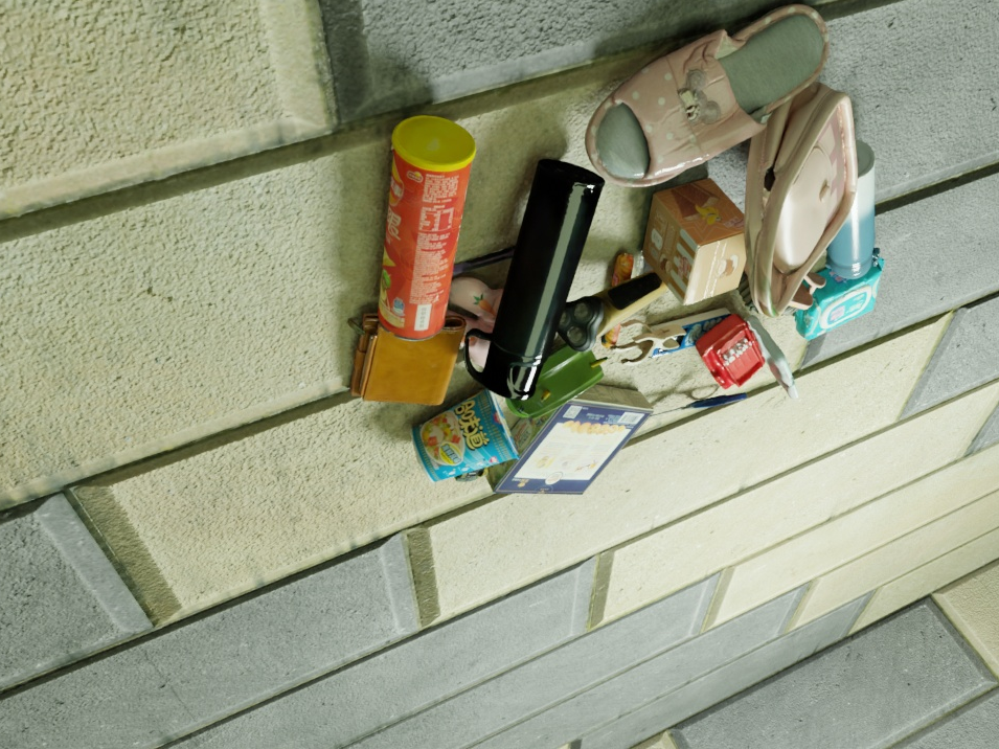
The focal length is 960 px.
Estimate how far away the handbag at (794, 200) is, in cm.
101.8
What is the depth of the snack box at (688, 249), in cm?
107.5
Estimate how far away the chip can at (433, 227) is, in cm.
89.2
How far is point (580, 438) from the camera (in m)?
1.29
